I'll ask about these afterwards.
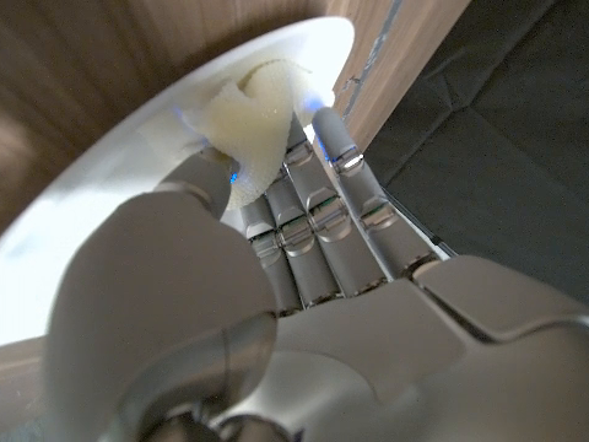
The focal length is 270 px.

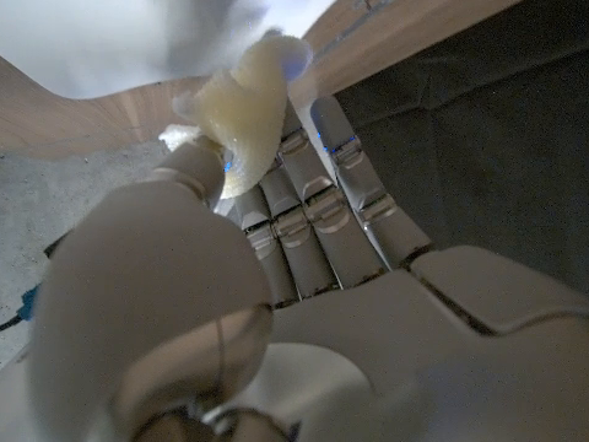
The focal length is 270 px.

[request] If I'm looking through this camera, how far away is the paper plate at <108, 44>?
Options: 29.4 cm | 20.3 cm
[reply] 20.3 cm
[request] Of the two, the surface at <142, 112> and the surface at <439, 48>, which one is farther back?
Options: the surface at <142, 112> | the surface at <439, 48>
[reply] the surface at <439, 48>
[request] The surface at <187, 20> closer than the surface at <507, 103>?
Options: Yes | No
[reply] Yes
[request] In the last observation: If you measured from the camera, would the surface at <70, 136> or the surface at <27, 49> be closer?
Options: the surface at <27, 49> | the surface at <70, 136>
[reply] the surface at <27, 49>
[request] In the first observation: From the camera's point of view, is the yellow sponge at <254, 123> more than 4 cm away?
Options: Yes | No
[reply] Yes
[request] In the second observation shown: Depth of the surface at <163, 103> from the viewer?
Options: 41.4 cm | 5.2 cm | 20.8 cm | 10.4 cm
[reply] 41.4 cm
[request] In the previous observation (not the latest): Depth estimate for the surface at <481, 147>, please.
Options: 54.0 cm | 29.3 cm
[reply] 54.0 cm
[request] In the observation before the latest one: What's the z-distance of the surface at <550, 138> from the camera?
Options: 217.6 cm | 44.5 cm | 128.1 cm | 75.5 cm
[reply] 44.5 cm
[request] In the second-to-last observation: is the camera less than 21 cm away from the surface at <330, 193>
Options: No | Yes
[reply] Yes
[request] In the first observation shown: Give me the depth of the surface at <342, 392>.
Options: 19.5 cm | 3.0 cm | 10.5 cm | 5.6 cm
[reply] 5.6 cm
